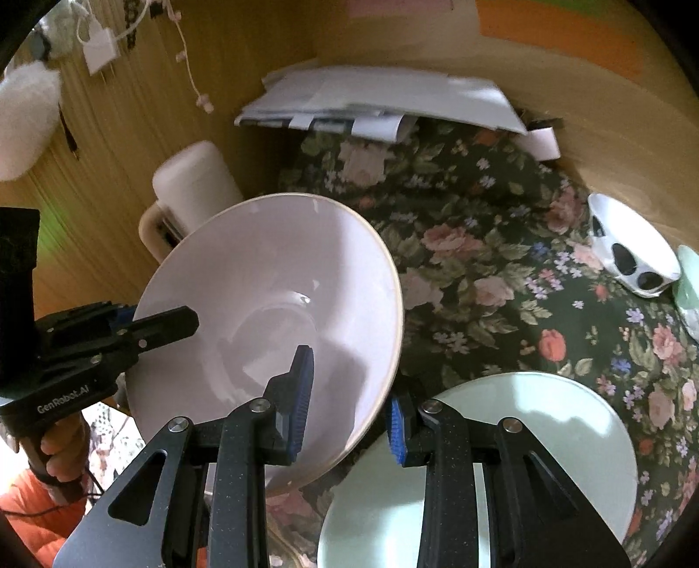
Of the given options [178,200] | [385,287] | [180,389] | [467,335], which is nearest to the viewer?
[385,287]

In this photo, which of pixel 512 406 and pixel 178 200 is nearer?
pixel 512 406

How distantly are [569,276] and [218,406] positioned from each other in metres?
0.30

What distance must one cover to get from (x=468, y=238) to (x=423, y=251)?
51 millimetres

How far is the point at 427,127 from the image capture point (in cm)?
20.9

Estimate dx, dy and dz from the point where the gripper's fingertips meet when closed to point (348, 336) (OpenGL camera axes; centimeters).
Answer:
(0.2, 1.2, -1.1)

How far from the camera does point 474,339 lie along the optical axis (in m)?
0.18

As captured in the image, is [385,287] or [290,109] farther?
[290,109]

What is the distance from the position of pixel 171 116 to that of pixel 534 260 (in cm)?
40.9

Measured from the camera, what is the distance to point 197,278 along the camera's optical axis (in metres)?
0.16

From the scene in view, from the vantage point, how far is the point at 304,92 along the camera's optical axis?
0.23 m

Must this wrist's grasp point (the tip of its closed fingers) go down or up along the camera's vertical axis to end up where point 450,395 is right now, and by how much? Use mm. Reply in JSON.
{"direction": "down", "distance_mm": 21}

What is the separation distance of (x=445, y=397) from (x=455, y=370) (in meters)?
0.04

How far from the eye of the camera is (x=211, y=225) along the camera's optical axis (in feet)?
0.52

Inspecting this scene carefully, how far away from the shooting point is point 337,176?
0.29m

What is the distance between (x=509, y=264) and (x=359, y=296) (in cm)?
16.7

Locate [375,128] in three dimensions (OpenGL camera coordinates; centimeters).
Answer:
(2.6, 12.7, -18.6)

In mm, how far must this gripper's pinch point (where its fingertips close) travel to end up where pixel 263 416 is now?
63

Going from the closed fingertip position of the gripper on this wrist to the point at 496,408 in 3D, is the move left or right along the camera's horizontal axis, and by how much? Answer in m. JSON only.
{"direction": "right", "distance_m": 0.084}

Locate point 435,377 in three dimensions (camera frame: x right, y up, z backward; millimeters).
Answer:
(63, -59, -168)

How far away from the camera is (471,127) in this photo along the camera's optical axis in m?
0.19

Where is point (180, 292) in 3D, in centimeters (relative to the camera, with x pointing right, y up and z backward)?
(-10.9, -0.2, -15.8)

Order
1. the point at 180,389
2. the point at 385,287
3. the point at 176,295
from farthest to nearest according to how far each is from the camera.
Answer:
the point at 176,295
the point at 180,389
the point at 385,287

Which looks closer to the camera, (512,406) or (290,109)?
(512,406)

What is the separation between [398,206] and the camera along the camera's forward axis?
0.957 ft

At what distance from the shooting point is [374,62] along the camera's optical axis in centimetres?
28.5

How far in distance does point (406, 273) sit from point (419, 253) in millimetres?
27
